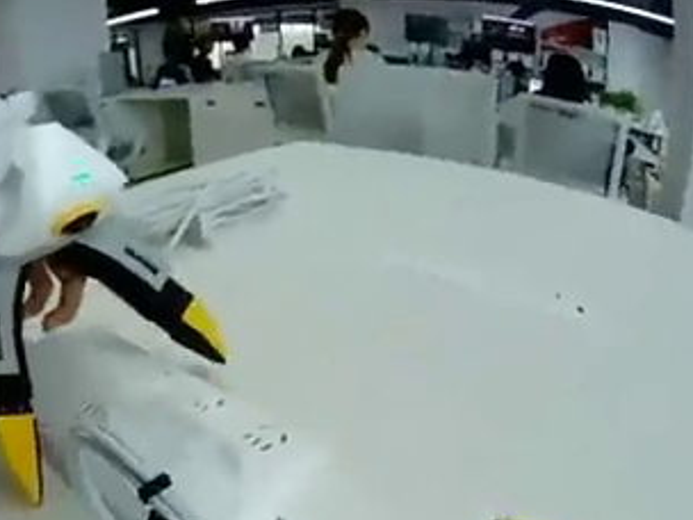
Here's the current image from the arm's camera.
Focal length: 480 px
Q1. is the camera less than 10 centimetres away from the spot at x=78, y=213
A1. No

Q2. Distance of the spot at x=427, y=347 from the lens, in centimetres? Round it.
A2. 37

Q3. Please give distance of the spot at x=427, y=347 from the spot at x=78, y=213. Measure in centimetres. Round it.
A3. 27

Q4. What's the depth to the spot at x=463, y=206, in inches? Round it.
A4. 29

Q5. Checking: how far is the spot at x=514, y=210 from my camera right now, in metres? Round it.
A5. 0.74

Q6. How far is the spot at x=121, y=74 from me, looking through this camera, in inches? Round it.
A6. 143

